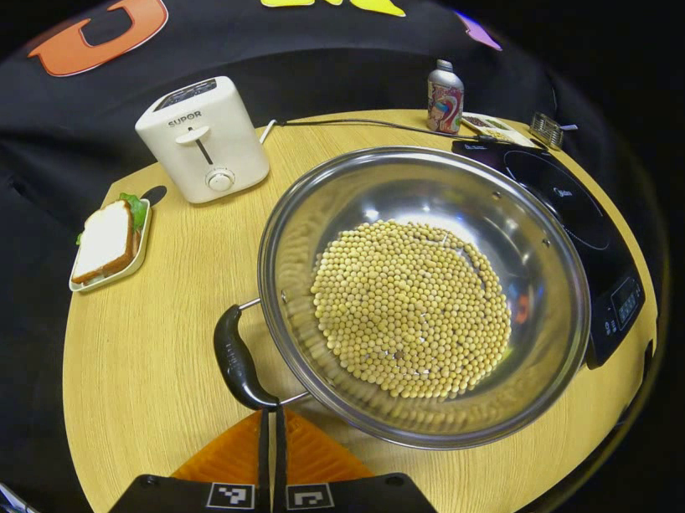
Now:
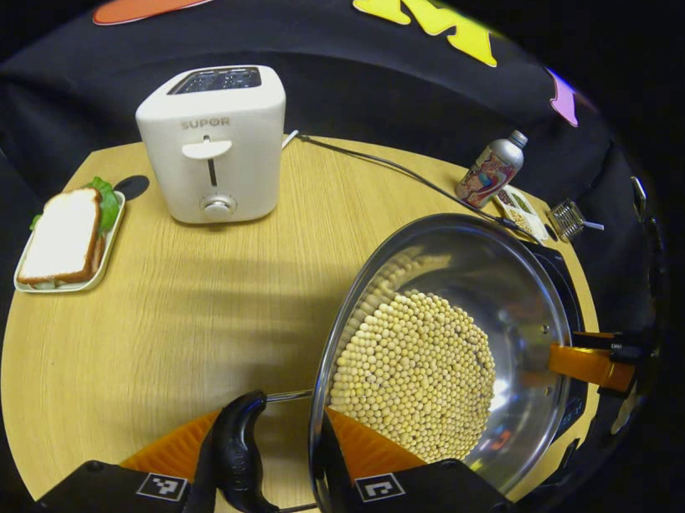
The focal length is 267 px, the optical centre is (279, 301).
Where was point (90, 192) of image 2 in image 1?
[120, 202]
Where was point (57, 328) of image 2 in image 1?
[108, 310]
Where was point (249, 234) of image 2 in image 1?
[253, 197]
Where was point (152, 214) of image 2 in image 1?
[174, 207]
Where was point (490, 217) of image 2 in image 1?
[465, 137]
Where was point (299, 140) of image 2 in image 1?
[278, 126]
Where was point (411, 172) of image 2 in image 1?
[381, 122]
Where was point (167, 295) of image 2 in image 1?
[197, 257]
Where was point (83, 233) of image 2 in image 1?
[119, 229]
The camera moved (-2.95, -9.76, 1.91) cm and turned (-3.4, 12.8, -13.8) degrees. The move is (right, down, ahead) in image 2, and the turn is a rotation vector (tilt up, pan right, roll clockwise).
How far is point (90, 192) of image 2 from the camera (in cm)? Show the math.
Match in image 1: (120, 202)
Lens distortion: too large to triangulate
Depth by eye: about 23.9 cm
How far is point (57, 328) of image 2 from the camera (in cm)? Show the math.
Match in image 1: (108, 310)
Lens distortion: too large to triangulate
Depth by eye: about 22.1 cm
